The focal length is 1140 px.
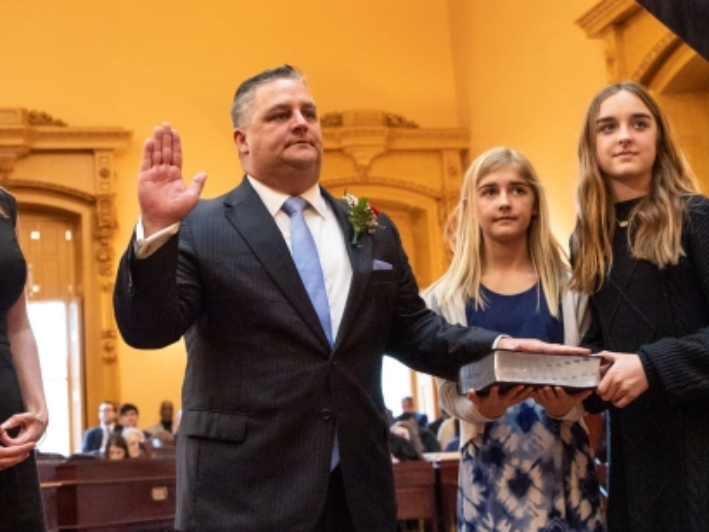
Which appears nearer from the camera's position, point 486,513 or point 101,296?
point 486,513

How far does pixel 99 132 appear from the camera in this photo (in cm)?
1252

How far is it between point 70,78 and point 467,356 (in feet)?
36.4

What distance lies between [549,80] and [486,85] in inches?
61.0

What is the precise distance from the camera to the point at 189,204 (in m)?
2.06

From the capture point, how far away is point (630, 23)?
1019cm

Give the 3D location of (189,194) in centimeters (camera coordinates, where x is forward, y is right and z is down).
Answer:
(208, -30, -13)

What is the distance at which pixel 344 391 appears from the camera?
2201mm

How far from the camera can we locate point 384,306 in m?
2.36

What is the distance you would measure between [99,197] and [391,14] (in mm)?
4227

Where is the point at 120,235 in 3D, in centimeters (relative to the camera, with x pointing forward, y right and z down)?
(1256, -260, -34)

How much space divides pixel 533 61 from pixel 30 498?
10.5 m

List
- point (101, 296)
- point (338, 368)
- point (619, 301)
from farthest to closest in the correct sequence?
point (101, 296) → point (619, 301) → point (338, 368)

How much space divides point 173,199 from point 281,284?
0.29m

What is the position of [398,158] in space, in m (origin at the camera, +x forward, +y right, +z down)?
(13.29, 0.51, -1.25)

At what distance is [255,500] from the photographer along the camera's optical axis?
210 centimetres

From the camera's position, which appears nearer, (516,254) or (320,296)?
(320,296)

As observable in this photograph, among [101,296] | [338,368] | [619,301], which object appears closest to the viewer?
[338,368]

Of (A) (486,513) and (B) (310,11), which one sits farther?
(B) (310,11)

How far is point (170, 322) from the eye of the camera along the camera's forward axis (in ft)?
6.81

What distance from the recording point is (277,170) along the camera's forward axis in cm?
239

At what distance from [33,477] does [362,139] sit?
1100 cm

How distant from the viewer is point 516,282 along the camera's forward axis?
9.35 feet
